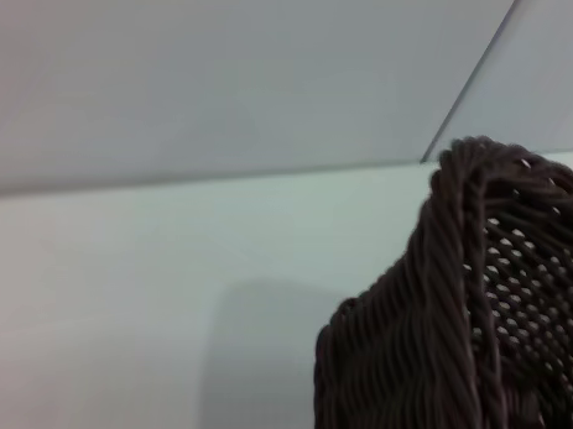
The picture puts point x=99, y=244 at a depth of 0.445 m.
The picture puts point x=128, y=409 at a depth of 0.381 m.
By my estimate, point x=16, y=254 is 0.427 m from the camera.
Point x=437, y=118 and point x=11, y=212 are 0.285 m apart.
As the crow flies, point x=90, y=158 to point x=24, y=272 is 0.074 m.
